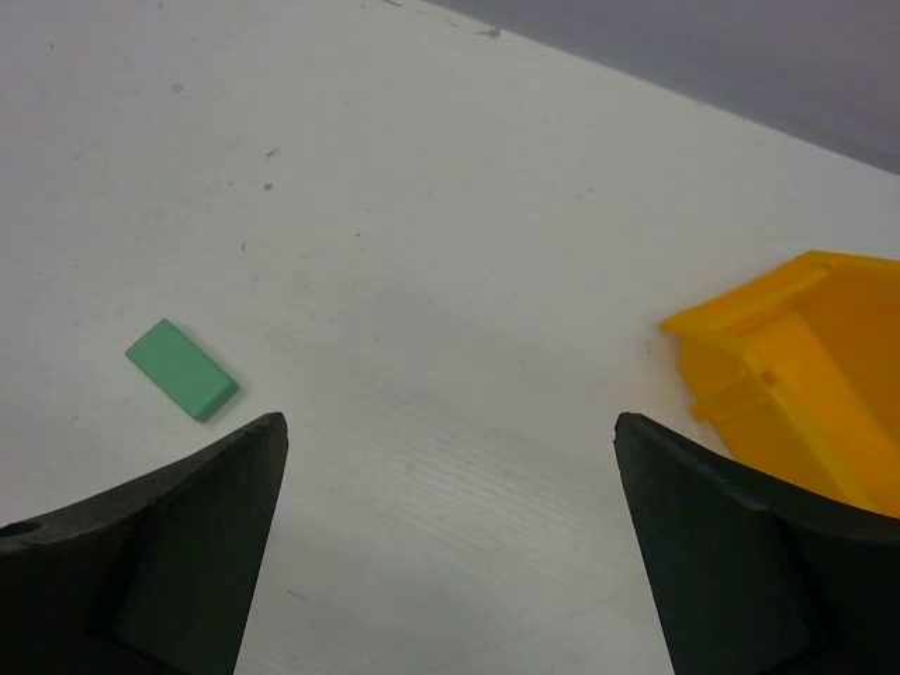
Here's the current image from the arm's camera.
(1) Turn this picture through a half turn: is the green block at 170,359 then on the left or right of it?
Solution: Right
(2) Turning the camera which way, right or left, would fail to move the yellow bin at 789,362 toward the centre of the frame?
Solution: Left
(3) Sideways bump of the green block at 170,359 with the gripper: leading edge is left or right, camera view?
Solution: Left
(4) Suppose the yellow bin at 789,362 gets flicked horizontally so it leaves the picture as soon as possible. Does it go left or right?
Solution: Right
